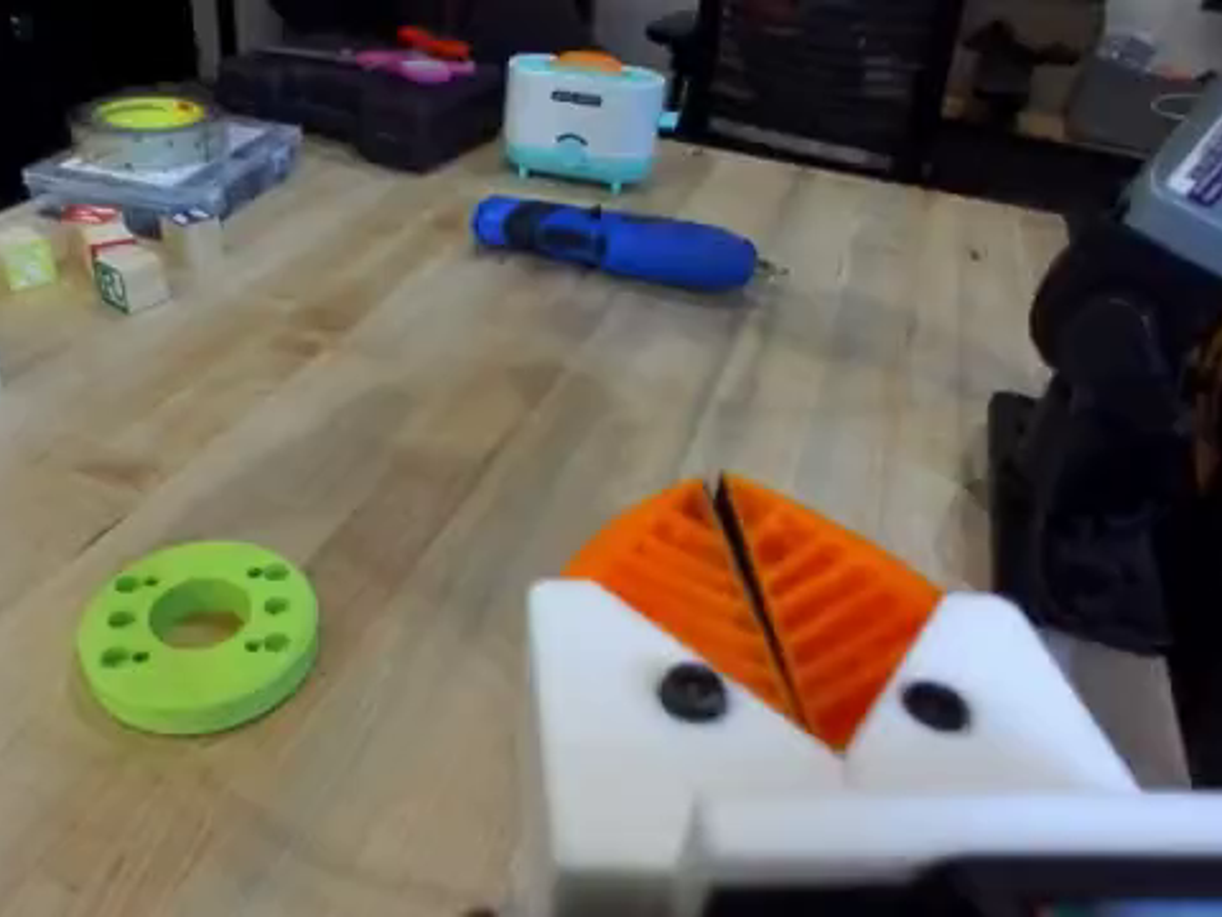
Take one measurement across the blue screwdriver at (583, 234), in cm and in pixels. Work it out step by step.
Real size ≈ 20.6 cm
Edges: (473, 212), (755, 268)
Size in pixels = √((755 − 473)² + (268 − 212)²) = 288 px
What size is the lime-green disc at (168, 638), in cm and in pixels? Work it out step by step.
Real size ≈ 8.8 cm
Edges: (77, 638), (316, 638)
Size in pixels = 316 − 77 = 239 px
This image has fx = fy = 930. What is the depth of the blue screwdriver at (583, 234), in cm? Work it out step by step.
Distance from the camera = focal length × real size ÷ size in pixels = 930 × 20.6 ÷ 288 = 66.5 cm
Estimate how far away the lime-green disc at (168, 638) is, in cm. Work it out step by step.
Distance from the camera = focal length × real size ÷ size in pixels = 930 × 8.8 ÷ 239 = 34.2 cm
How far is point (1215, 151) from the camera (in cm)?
34.6
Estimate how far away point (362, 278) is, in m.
0.648
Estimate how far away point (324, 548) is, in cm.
42.3
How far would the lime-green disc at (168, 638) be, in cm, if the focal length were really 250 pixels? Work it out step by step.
Distance from the camera = focal length × real size ÷ size in pixels = 250 × 8.8 ÷ 239 = 9.2 cm
